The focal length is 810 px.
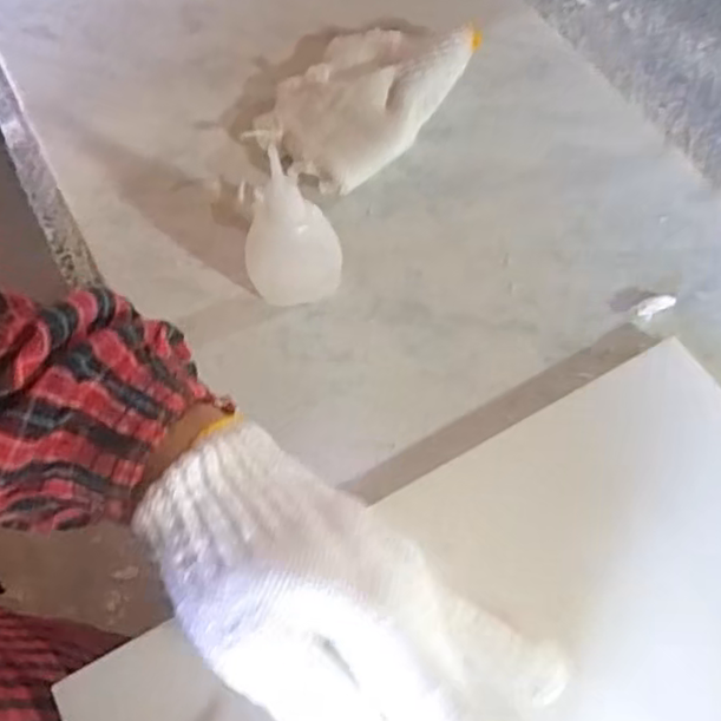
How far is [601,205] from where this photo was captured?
1.378 feet

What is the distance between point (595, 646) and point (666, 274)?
18.3 centimetres

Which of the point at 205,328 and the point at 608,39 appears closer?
the point at 205,328

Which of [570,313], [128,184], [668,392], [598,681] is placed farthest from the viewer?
[128,184]

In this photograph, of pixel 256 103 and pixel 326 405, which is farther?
pixel 256 103

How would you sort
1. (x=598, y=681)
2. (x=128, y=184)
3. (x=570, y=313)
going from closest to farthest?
(x=598, y=681) → (x=570, y=313) → (x=128, y=184)

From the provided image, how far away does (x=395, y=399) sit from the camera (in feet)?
1.25

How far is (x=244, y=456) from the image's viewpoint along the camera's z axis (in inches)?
10.61

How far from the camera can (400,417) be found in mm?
378

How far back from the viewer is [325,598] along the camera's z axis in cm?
23.9

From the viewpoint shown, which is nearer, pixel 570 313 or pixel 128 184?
pixel 570 313

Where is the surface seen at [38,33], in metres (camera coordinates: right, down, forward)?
(-0.208, -0.211, 0.526)

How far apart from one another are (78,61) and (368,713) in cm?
43.4

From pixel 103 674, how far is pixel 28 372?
0.437ft

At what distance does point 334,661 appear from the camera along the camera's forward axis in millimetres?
242

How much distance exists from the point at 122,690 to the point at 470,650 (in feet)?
0.45

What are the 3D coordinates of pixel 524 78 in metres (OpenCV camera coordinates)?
(0.096, -0.164, 0.475)

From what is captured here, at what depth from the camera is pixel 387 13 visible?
0.50 m

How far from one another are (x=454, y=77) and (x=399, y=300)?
14.0 centimetres

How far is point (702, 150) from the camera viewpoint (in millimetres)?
447

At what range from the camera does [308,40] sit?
1.637ft

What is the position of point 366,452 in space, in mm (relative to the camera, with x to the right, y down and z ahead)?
(3, 42, 368)

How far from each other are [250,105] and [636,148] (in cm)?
22.0
